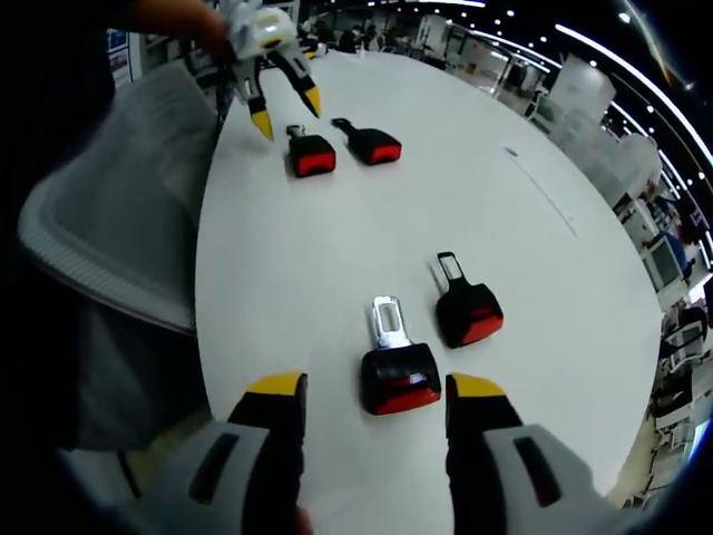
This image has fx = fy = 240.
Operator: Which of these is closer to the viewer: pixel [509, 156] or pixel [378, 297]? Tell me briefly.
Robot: Pixel [378, 297] is the nearer one.
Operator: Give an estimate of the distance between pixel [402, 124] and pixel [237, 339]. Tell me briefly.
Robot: Just about 0.442 m.
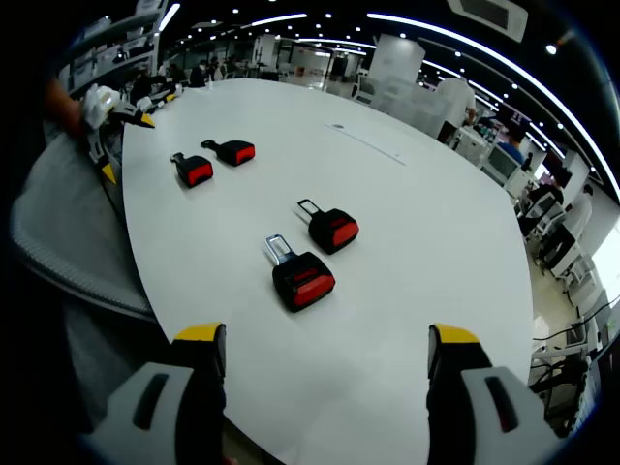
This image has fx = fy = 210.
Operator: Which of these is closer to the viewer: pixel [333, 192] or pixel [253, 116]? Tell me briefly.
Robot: Pixel [333, 192] is the nearer one.
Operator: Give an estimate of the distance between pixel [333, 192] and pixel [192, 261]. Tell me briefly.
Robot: Just about 0.260 m.
